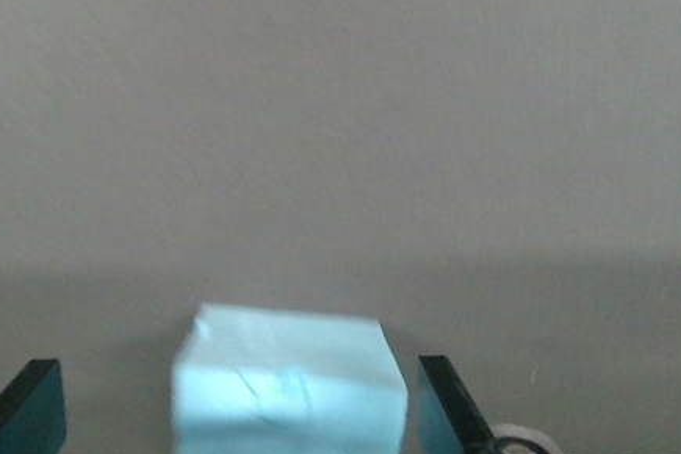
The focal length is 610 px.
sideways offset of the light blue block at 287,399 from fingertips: Right: 1.2 cm.
